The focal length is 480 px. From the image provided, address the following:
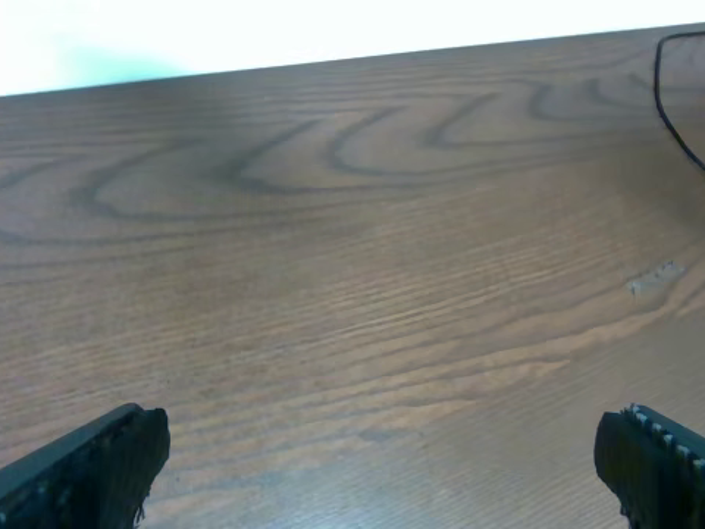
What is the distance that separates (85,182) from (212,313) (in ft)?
0.477

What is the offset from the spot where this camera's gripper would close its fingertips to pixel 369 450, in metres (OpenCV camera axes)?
(0.008, 0.110, 0.273)

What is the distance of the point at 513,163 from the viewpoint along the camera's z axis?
1.587 feet

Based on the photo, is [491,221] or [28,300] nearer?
[28,300]

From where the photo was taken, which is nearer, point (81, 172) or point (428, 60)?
point (81, 172)

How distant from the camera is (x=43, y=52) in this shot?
37.2 cm

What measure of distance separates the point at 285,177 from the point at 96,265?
16.5cm

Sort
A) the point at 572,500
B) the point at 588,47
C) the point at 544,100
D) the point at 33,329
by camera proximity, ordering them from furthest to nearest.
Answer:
the point at 588,47 > the point at 544,100 > the point at 572,500 > the point at 33,329

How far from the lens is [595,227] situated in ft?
1.575

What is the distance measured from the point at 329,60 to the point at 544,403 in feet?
1.256

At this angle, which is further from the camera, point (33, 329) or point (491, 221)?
point (491, 221)

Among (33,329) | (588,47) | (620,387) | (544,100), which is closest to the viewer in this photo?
(33,329)

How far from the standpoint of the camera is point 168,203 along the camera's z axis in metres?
0.399

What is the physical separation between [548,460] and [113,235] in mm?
399

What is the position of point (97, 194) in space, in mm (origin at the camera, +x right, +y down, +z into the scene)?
(-200, -55, 389)

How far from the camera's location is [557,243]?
1.521 feet

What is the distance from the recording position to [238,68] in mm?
450

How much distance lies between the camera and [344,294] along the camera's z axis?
0.403 meters

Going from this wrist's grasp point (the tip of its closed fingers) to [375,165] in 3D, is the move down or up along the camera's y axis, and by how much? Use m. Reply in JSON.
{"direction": "up", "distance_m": 0.127}

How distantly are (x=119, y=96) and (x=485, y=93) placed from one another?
35.5cm

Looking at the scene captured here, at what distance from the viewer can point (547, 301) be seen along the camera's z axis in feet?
1.444

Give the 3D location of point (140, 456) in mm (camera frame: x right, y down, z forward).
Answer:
(-42, 38, 97)

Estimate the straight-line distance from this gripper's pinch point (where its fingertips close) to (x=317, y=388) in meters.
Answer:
0.289

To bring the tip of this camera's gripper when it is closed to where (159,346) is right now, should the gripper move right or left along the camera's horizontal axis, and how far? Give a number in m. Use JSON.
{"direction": "left", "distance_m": 0.148}

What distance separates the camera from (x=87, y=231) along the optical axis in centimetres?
37.9

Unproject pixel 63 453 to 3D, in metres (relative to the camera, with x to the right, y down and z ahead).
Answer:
(-0.044, 0.029, 0.075)

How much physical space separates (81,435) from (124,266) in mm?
323
